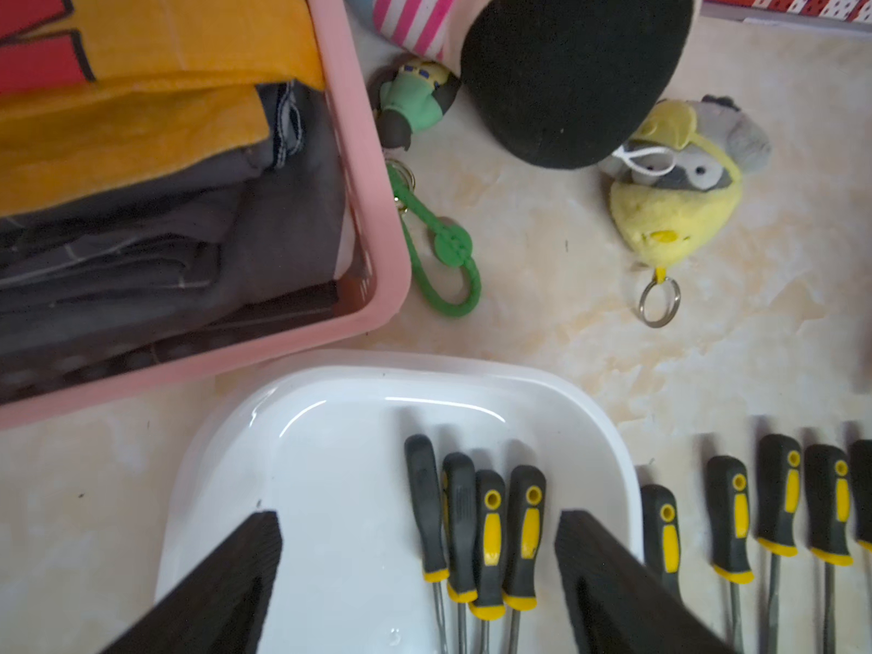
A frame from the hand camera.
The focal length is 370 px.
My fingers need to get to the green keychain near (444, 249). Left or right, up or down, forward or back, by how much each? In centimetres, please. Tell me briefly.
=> Should be 1.6 centimetres to the right, 3.0 centimetres up and 13.6 centimetres forward.
